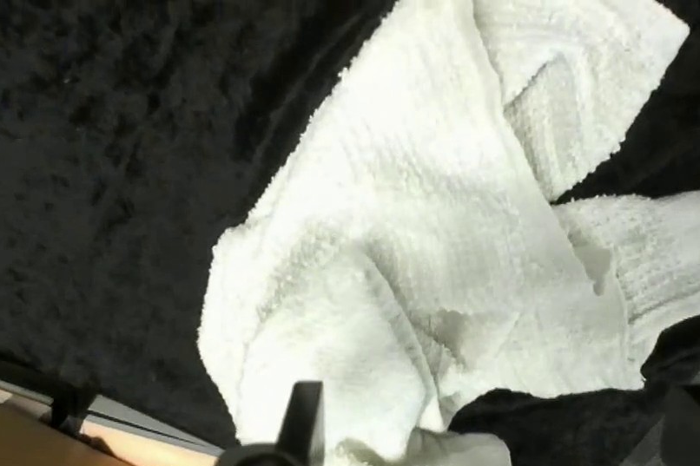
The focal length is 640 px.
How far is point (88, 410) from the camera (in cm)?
84.9
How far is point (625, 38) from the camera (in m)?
0.211
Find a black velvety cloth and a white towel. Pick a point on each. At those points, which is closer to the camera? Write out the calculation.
Black velvety cloth: at (116, 109), depth ≈ 25.9 cm
White towel: at (437, 170), depth ≈ 21.9 cm
Depths: 21.9 < 25.9
Closer to the camera: white towel
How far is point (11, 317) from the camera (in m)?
0.311
